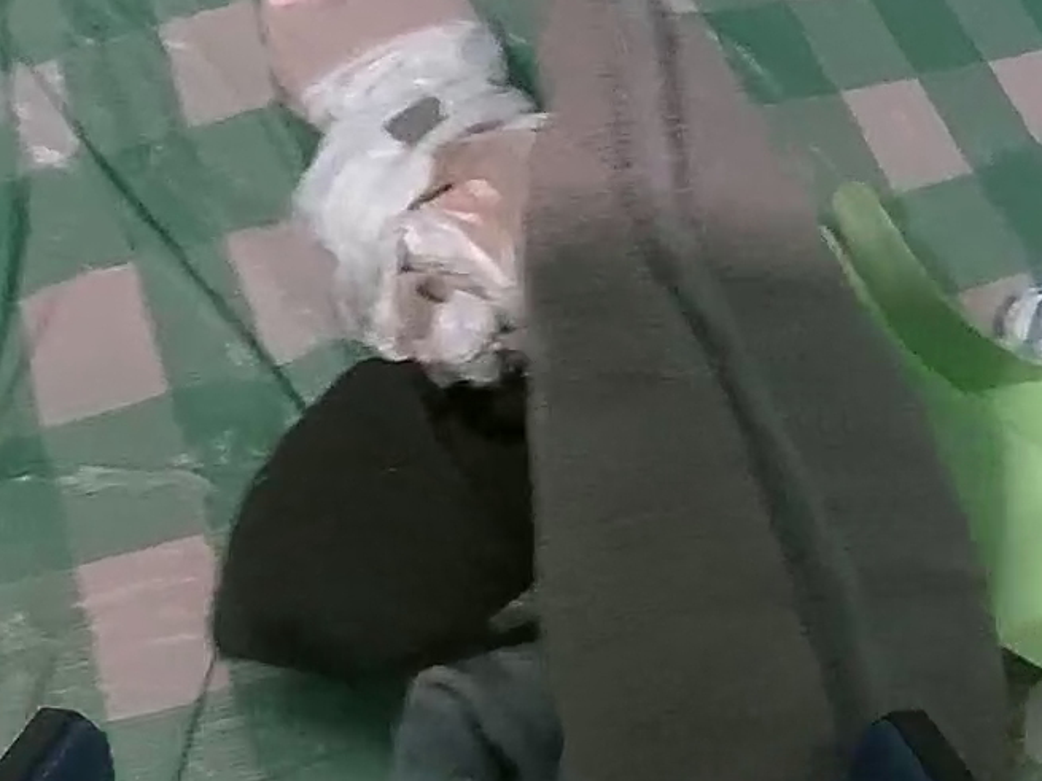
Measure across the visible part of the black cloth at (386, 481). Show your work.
Actual size: about 5.6 cm
Opposite edges: (361, 679), (401, 363)
Size in the image = sqrt((401 - 361)^2 + (679 - 363)^2) = 319 px
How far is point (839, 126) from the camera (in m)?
0.248
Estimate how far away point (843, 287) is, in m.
0.152
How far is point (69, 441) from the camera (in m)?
0.203
